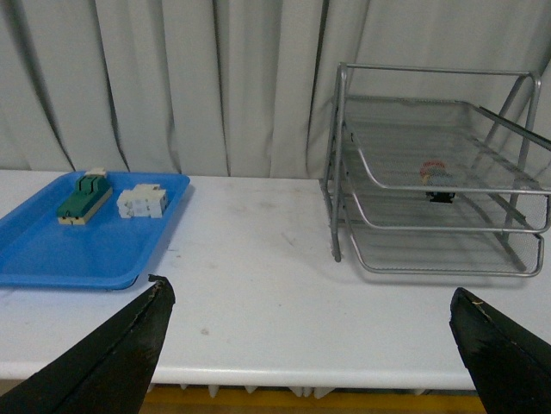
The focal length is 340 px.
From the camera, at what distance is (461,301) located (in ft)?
0.312

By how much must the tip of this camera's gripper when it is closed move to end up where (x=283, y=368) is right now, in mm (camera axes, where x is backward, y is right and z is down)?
(-265, 0, 146)

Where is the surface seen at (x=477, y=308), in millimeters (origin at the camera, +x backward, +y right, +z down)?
(-88, 52, 25)

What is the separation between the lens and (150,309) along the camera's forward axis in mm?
85

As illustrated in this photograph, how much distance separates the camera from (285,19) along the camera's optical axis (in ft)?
1.868

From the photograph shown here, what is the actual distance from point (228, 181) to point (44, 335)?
0.452m

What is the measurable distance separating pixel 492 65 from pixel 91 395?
76.4 centimetres

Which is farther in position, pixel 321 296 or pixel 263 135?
pixel 263 135

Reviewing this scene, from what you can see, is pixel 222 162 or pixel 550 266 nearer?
pixel 550 266

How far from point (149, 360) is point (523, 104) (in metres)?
0.730

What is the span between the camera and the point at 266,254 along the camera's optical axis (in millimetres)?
540

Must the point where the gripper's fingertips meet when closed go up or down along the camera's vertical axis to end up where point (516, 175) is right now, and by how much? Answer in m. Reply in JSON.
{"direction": "up", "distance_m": 0.076}

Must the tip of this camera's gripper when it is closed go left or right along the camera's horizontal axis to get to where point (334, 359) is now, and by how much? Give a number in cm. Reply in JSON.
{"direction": "right", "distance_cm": 5.6}

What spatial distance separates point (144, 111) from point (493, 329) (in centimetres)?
70.4

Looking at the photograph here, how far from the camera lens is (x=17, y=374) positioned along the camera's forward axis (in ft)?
1.181

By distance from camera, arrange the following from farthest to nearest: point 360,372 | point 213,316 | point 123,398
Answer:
point 213,316 > point 360,372 > point 123,398

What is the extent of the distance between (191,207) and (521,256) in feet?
1.863

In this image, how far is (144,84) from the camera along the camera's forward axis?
2.099ft

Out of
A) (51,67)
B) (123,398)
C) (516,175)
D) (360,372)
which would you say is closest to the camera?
(123,398)

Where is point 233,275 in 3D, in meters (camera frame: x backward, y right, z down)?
(-0.495, -0.060, 0.091)

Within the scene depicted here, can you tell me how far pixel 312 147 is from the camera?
2.328ft

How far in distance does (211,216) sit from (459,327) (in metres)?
0.563

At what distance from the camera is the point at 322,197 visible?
70.7cm

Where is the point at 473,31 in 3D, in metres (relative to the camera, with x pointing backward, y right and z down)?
(-0.588, 0.341, -0.311)

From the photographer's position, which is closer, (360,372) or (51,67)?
(360,372)

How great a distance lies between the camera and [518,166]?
1.721 ft

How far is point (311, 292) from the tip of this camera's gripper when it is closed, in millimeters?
379
